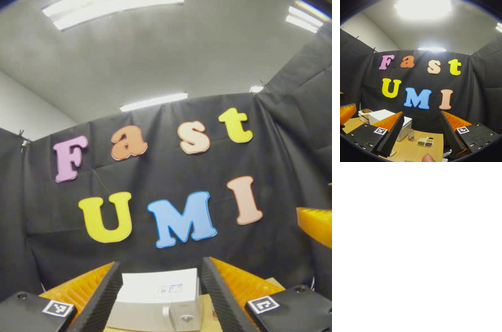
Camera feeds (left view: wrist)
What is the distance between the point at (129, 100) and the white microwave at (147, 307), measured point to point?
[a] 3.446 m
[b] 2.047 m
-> a
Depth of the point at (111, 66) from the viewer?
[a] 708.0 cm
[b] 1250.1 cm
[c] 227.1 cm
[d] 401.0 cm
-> c
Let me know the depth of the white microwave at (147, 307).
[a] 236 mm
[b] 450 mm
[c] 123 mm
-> b
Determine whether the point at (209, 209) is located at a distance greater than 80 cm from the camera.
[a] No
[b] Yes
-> b
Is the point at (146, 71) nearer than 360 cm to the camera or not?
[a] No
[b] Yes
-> b
